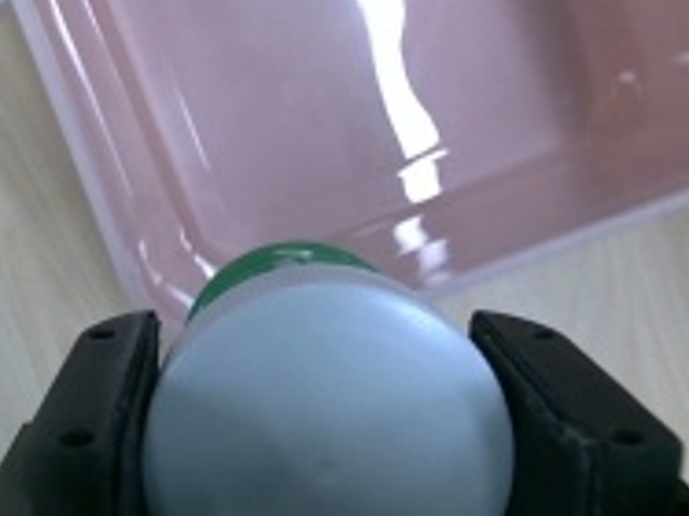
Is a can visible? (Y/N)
Y.
